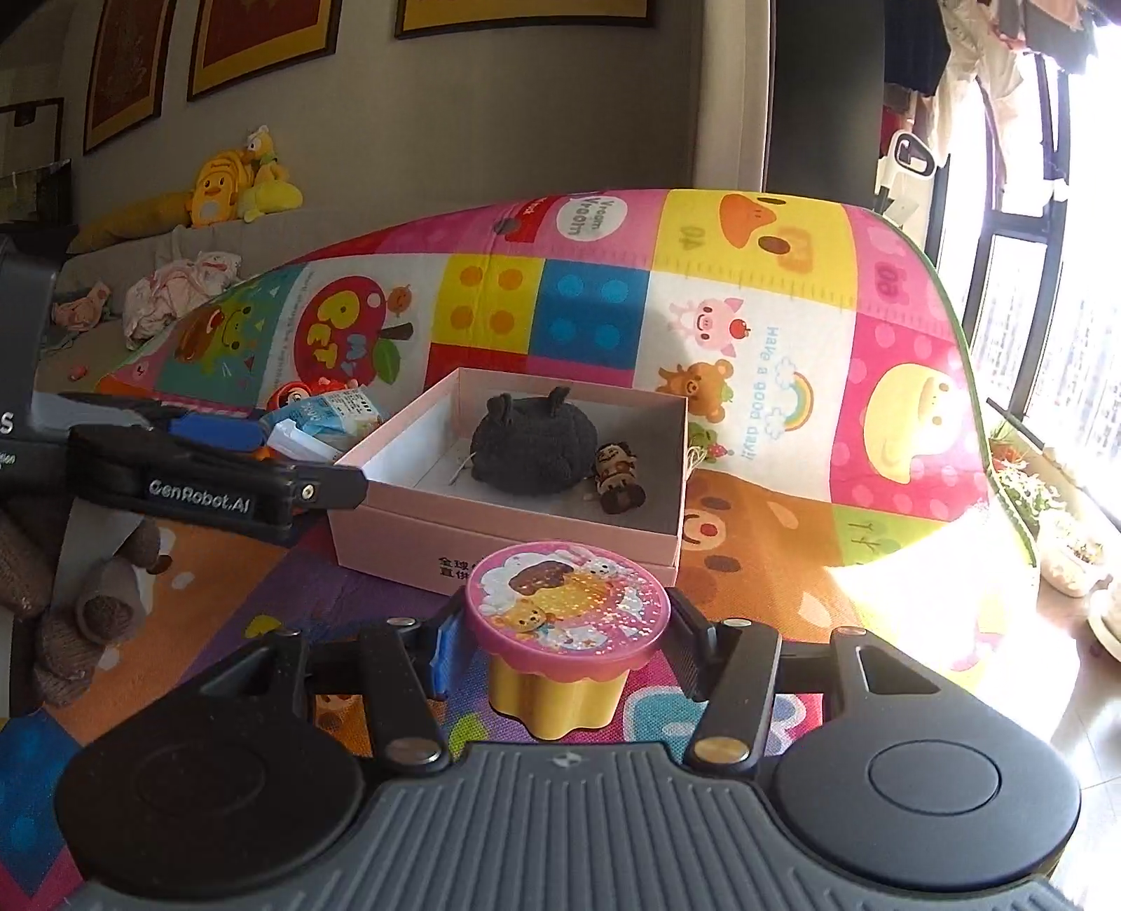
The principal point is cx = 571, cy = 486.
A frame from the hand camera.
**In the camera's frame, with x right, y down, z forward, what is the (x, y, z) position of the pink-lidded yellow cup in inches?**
(0.0, 1.3, 4.4)

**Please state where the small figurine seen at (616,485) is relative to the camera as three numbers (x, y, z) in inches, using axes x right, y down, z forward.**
(1.4, 0.3, 14.7)

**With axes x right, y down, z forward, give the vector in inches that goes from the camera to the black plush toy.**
(-1.0, -0.7, 13.8)

